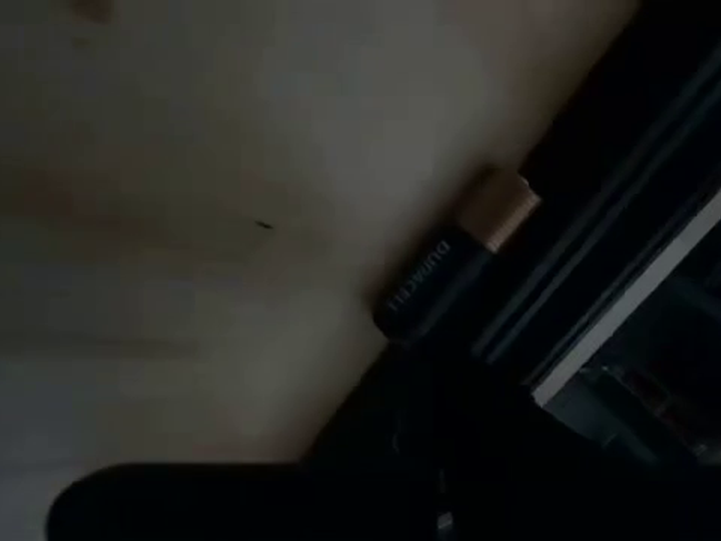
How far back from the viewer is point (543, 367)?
0.543ft

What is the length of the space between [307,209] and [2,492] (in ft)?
0.273

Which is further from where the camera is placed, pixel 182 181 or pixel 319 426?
pixel 319 426

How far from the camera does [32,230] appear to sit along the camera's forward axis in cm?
7.2

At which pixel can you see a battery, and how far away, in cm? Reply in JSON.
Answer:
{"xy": [452, 269], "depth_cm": 11.5}

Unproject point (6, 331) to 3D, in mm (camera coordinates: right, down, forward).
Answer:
(-56, 10, 79)

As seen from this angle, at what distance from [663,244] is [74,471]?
0.559ft

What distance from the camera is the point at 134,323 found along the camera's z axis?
9.1cm

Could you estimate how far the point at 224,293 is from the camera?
98 millimetres

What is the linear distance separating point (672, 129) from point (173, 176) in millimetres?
109

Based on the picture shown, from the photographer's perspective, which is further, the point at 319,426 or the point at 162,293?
the point at 319,426

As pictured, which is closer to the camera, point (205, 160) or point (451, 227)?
point (205, 160)

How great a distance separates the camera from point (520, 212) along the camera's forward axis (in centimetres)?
10.9

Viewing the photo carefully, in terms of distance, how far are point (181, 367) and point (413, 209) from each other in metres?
0.061

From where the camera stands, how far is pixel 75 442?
0.333 ft

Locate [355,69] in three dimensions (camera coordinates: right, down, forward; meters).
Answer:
(-0.001, -0.034, 0.082)

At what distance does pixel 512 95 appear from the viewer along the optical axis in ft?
0.345

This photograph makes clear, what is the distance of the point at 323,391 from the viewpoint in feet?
0.459
